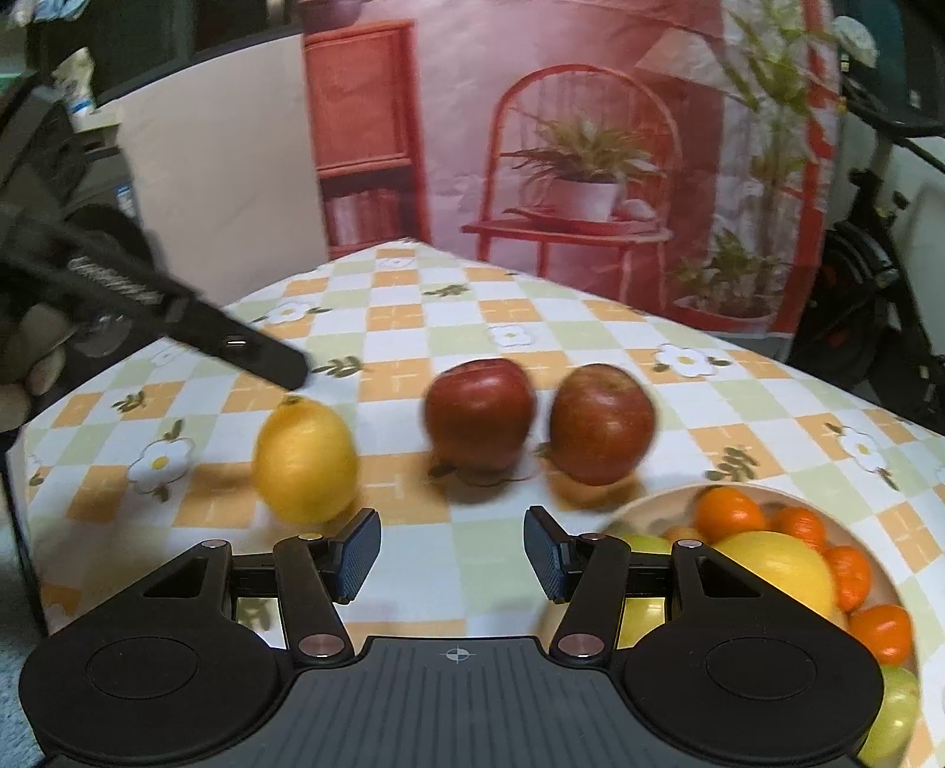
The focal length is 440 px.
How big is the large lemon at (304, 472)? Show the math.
Physical size ≈ 6.1 cm
Edge pixels: (302, 523), (308, 399)
Apparent size = √((308 - 302)² + (523 - 399)²) = 124 px
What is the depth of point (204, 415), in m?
0.302
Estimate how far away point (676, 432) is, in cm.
26.8
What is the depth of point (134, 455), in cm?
26.6
